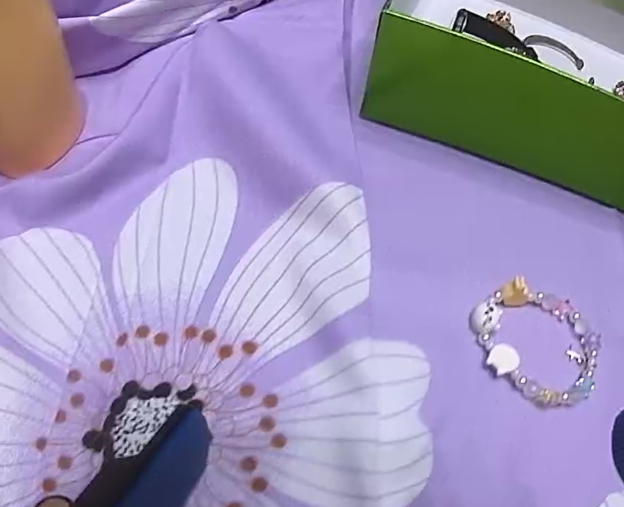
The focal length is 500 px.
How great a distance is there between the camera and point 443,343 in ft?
0.68

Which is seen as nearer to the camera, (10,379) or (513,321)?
(10,379)

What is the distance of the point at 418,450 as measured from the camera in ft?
0.60

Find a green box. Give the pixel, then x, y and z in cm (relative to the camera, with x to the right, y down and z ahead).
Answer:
[570, 135], at (13.2, -6.3, 22.7)

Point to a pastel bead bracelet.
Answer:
(538,348)

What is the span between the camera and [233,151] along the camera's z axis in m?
0.24

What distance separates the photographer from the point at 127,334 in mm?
201

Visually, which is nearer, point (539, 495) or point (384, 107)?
point (539, 495)

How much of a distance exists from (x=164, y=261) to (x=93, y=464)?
95 mm

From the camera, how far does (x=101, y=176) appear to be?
9.10 inches

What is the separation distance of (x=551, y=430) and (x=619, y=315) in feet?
0.26

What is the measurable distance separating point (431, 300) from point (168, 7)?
233 millimetres

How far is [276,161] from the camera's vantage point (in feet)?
0.77

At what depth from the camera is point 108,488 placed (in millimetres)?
76

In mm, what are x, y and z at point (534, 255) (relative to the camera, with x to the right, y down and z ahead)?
(113, 1, 235)

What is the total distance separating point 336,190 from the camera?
22.7cm

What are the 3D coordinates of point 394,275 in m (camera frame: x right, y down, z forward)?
(0.038, 0.010, 0.224)

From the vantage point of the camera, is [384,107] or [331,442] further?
[384,107]

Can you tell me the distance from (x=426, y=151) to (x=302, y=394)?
0.15m
